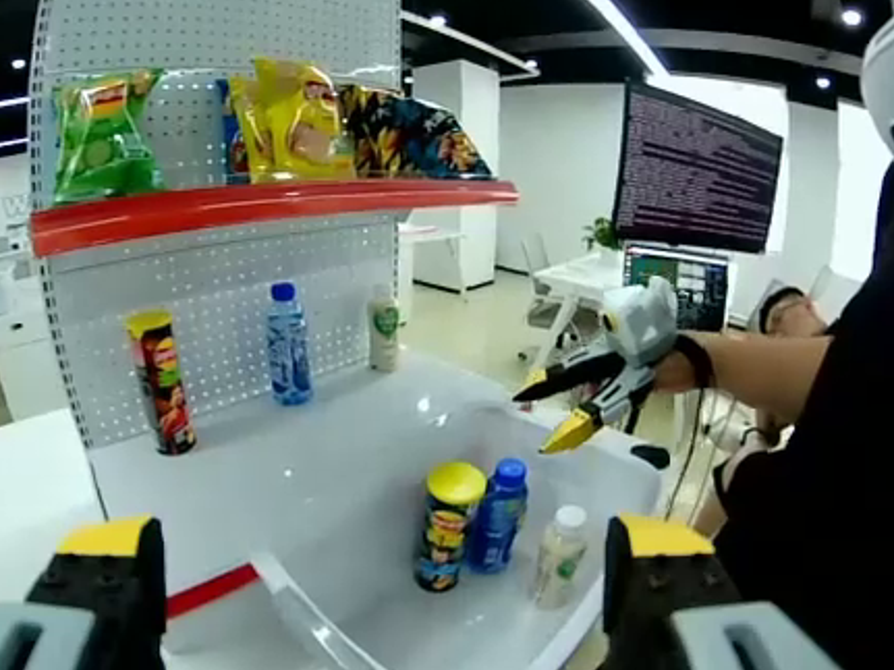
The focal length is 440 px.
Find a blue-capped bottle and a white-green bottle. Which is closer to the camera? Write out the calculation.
Blue-capped bottle: at (285, 324), depth ≈ 70.0 cm
White-green bottle: at (382, 310), depth ≈ 83.4 cm
Depths: 70.0 < 83.4
Closer to the camera: blue-capped bottle
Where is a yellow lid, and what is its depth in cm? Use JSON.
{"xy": [457, 484], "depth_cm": 48.3}
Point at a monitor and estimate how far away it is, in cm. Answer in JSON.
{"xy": [695, 185], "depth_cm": 81.4}
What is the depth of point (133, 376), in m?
0.612
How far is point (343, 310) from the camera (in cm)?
89.2
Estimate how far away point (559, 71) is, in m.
4.509
